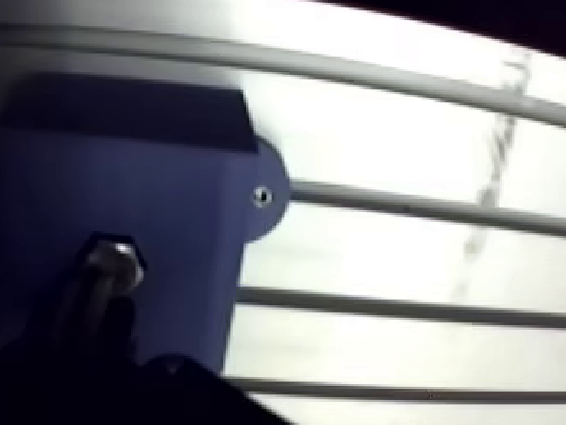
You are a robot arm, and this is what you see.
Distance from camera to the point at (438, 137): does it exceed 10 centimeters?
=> yes
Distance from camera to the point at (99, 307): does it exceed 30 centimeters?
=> no
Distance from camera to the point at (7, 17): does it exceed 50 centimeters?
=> no
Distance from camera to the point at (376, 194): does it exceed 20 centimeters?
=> yes
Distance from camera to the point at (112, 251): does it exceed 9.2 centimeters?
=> yes
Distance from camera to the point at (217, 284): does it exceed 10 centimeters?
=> yes
